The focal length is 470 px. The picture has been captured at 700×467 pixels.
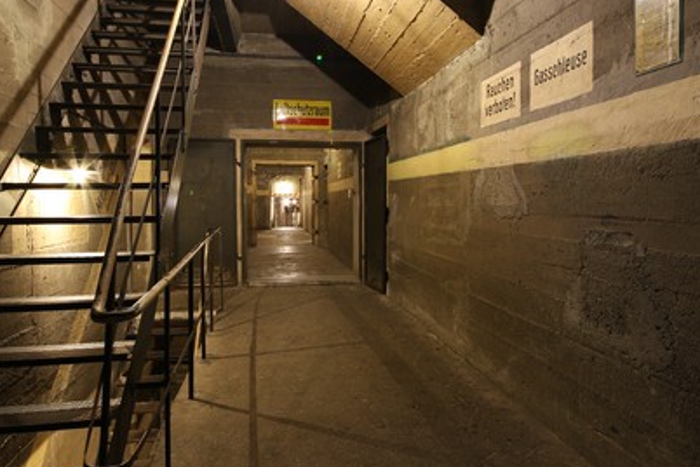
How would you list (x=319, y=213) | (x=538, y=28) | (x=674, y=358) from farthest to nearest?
1. (x=319, y=213)
2. (x=538, y=28)
3. (x=674, y=358)

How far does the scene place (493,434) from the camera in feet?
9.79

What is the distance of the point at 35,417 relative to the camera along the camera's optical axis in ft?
8.06

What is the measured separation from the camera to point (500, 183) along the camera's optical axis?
351 cm

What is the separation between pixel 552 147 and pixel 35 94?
3958 millimetres

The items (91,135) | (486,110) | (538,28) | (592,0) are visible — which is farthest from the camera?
(91,135)

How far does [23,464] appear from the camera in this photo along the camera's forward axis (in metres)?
3.79

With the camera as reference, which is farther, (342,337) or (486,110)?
(342,337)

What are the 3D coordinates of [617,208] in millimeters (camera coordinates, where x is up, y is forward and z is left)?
(139, 2419, -1368)

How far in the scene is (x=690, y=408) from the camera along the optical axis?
2.08 metres

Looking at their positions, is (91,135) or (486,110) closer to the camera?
(486,110)

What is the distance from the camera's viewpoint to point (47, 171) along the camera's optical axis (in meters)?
3.80

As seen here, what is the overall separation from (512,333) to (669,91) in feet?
6.26

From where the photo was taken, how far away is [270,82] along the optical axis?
23.5ft

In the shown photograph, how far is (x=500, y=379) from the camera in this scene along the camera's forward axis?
3613mm

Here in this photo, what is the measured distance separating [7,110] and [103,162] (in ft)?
5.37

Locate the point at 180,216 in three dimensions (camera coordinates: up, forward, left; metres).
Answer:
(0.29, 7.35, 2.71)

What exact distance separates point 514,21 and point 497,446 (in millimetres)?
2868

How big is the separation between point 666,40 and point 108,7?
547 centimetres

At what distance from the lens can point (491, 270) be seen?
3.68 m

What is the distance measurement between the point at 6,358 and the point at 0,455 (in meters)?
1.40

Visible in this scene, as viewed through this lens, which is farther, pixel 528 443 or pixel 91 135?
pixel 91 135

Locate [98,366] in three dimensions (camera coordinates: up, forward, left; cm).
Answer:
(-148, 527, 285)
